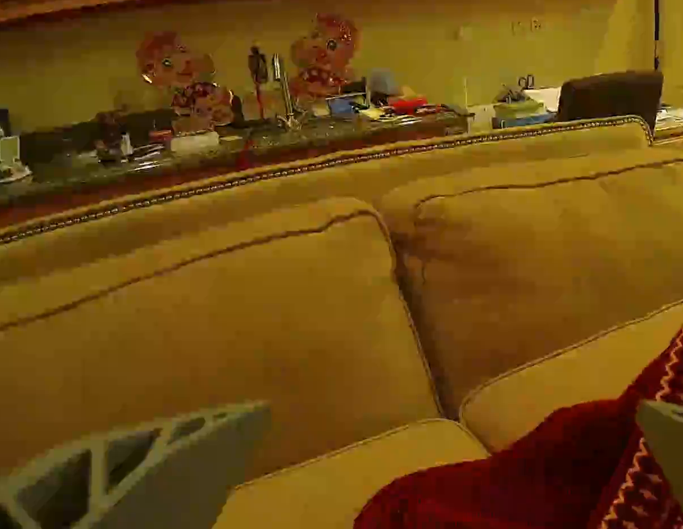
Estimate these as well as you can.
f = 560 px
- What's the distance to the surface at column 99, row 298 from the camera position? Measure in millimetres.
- about 662 mm
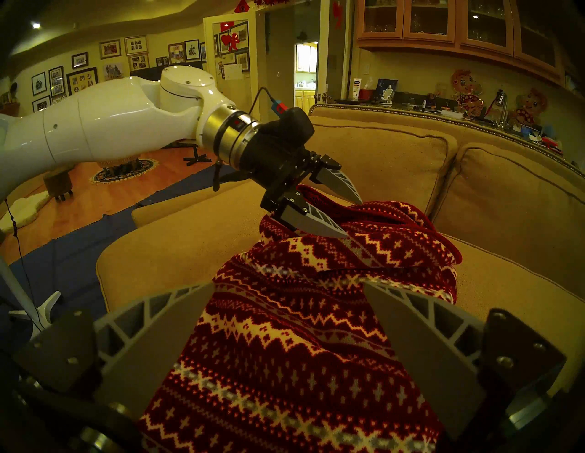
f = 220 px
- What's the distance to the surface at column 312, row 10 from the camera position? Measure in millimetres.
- about 2553 mm
